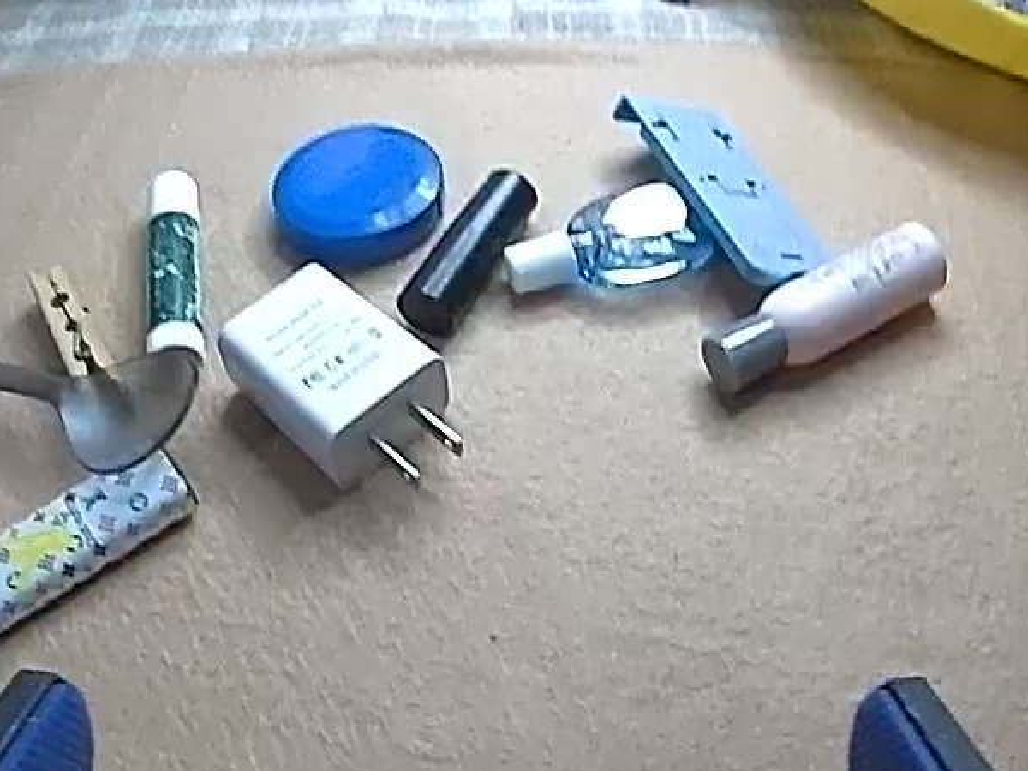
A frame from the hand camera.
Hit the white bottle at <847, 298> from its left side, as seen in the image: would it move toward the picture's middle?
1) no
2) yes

1

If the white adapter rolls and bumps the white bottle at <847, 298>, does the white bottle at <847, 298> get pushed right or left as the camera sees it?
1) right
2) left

1

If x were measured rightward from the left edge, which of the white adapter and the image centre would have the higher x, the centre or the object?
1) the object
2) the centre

2

